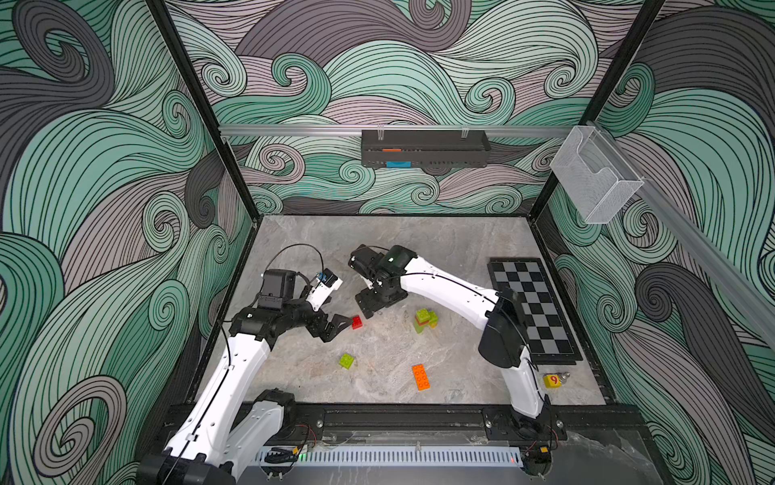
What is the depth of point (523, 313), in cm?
53.1
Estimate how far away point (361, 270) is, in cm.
67.9
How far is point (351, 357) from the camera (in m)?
0.844
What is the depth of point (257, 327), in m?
0.519
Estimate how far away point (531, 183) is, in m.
1.166
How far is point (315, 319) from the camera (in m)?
0.668
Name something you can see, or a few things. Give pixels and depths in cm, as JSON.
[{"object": "orange flat lego plate", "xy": [419, 372], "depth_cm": 82.9}, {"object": "black base rail", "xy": [308, 420], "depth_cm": 75.5}]
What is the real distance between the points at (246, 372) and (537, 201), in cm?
120.3
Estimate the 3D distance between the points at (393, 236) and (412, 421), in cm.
63.1
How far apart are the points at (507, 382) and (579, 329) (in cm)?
52.2
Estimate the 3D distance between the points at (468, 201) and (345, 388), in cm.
84.5
